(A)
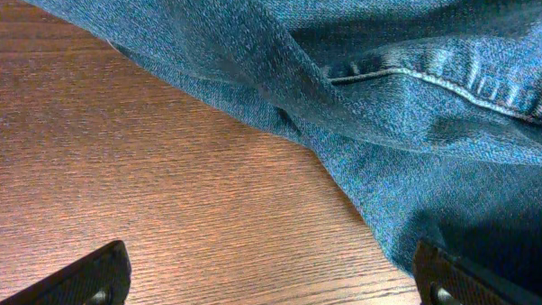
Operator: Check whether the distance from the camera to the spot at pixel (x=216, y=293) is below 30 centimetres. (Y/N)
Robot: Y
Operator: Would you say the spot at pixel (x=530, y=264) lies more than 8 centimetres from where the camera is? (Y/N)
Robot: Y
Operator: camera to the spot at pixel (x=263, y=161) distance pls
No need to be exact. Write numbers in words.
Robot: Fifteen centimetres
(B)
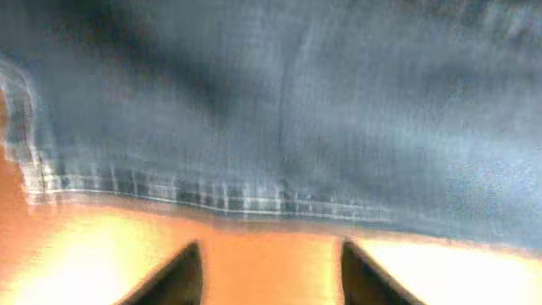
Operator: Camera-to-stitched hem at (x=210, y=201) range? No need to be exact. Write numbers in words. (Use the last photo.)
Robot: Eighteen centimetres
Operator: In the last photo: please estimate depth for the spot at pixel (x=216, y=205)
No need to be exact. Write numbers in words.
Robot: Eighteen centimetres
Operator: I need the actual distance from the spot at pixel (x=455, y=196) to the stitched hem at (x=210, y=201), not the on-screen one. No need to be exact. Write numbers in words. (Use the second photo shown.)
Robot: Fifteen centimetres
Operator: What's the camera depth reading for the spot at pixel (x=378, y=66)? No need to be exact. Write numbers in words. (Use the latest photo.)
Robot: Sixteen centimetres
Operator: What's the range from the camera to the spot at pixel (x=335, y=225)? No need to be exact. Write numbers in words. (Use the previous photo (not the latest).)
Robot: Sixteen centimetres
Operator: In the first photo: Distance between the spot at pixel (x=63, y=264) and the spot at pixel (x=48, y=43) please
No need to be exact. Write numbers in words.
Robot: Eleven centimetres
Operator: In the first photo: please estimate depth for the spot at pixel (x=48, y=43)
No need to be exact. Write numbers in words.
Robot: Fourteen centimetres
